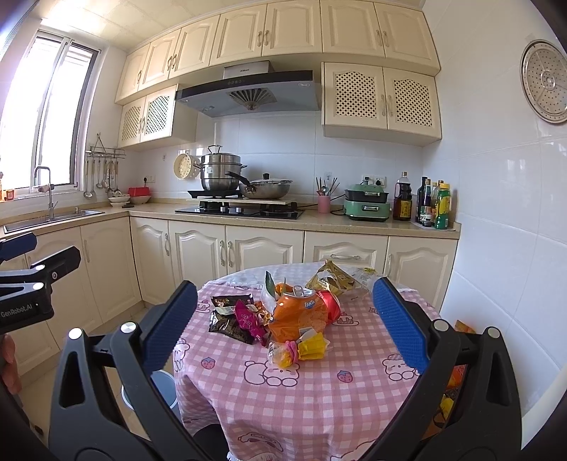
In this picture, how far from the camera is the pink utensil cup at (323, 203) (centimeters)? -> About 141.5 cm
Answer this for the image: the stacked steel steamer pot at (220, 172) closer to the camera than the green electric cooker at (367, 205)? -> No
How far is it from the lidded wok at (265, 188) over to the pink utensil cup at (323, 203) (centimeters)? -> About 40.6 cm
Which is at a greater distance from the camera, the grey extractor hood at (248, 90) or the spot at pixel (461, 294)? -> The grey extractor hood at (248, 90)
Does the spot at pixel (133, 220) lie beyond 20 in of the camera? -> Yes
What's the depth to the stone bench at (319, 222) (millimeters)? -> About 1087 mm
